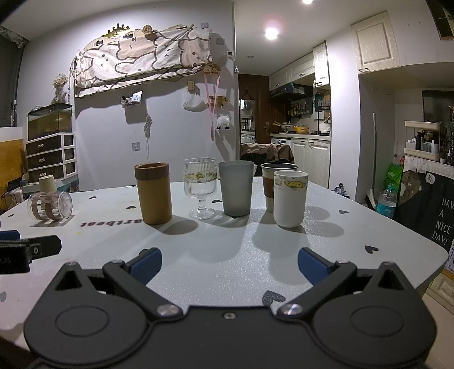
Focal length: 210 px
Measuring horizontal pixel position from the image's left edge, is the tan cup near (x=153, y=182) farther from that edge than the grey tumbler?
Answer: no
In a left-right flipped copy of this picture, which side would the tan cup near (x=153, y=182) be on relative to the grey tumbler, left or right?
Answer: right
